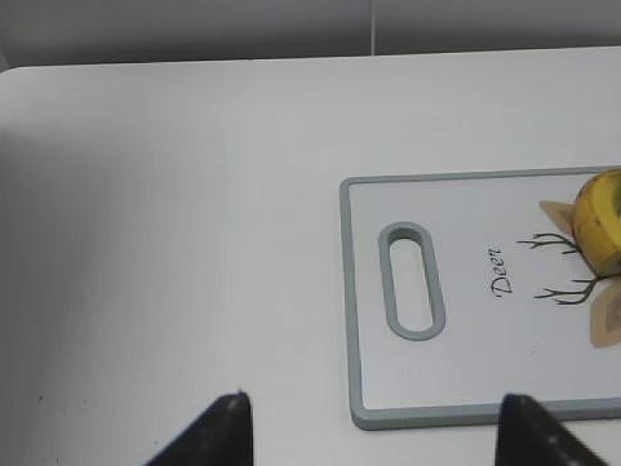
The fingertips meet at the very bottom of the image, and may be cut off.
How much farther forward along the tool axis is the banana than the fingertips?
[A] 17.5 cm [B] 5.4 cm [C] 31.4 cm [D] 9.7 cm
[C]
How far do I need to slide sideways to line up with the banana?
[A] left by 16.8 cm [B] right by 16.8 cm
[B]
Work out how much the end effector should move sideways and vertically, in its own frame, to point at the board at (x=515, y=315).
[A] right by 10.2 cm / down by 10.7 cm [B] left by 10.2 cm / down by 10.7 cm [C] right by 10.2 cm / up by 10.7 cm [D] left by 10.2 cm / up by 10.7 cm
[A]
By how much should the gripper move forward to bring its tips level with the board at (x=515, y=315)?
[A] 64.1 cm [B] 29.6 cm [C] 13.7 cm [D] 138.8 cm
[B]
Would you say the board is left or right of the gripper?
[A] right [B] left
[A]
